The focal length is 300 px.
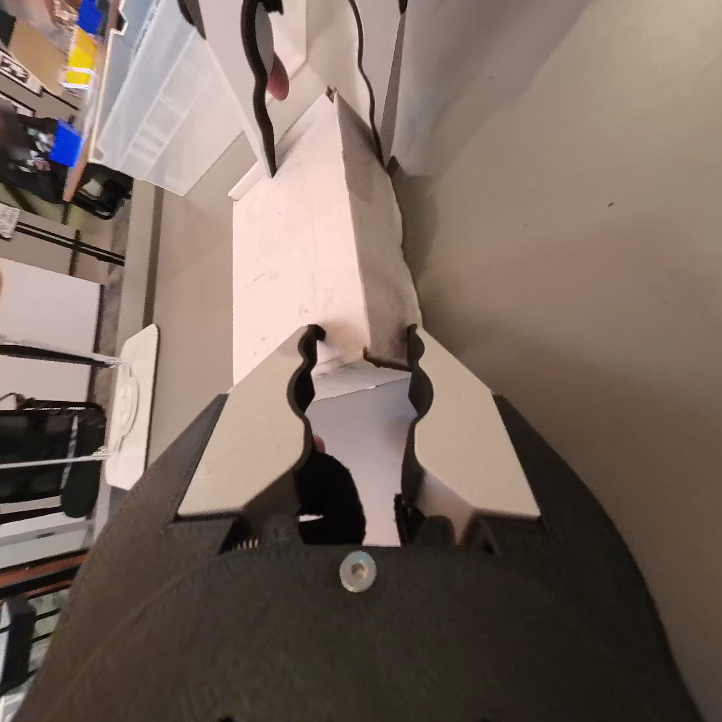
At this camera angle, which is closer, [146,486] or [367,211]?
[146,486]

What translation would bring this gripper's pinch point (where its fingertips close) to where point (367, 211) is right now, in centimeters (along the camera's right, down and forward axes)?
(0.3, -6.2, 0.5)

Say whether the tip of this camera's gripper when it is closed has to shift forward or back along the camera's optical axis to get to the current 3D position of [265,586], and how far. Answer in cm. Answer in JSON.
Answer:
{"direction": "back", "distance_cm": 10.4}

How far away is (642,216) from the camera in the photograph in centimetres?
11.6

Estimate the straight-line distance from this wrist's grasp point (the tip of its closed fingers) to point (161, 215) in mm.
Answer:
529

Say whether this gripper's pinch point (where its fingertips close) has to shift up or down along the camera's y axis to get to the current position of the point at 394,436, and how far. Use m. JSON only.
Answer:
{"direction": "down", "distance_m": 0.057}

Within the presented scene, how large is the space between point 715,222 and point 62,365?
16.191ft

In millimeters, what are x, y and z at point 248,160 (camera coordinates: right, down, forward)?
(-122, -218, 331)

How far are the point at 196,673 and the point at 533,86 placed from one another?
0.233 metres

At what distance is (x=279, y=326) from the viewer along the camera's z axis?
166mm

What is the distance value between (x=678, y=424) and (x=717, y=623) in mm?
58

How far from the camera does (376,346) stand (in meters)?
0.128

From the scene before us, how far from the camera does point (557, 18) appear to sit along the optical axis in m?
0.146

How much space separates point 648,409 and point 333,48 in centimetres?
34.7

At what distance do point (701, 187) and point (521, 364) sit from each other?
0.085m

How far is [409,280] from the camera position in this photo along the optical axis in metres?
0.170

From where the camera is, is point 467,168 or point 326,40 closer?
point 467,168

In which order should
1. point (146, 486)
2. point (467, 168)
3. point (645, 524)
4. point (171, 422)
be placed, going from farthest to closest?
1. point (171, 422)
2. point (467, 168)
3. point (645, 524)
4. point (146, 486)

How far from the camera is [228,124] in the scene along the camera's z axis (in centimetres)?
33.8

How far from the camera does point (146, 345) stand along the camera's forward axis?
0.440 meters

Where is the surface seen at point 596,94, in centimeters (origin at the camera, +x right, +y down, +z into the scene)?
(10.2, -11.6, 13.2)

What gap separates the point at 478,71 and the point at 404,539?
0.259 metres

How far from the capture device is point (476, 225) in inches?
6.20

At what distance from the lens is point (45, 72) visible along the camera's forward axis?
5.878 feet

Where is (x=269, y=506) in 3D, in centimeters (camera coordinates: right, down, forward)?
(-2.0, 3.1, 6.5)

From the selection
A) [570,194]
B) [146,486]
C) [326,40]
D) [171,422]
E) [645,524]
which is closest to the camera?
[146,486]
